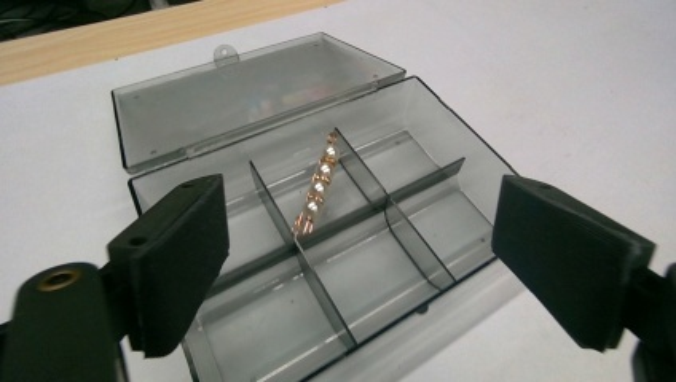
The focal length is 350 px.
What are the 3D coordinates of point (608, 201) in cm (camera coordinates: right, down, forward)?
(18.8, 0.7, 23.9)

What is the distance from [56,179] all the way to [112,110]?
0.212 feet

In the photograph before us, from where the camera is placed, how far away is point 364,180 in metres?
0.216

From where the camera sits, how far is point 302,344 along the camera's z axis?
0.575 ft

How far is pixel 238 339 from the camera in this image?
17.4 centimetres

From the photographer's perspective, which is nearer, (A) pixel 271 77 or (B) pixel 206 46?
(A) pixel 271 77

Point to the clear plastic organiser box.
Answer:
(415, 120)

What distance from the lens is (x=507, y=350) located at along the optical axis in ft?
0.596

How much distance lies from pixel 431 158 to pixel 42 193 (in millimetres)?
255

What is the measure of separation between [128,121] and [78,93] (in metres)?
0.071

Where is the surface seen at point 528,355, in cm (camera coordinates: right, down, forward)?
(10.0, 8.7, 18.1)

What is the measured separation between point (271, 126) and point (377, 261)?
0.324ft

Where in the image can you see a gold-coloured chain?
[318, 191]

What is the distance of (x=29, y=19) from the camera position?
4.665 feet

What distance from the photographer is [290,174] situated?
0.231 m

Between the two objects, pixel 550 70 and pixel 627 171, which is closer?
pixel 627 171

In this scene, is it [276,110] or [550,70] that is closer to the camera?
[276,110]

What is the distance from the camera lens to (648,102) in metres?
0.302

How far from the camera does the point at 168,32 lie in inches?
13.65
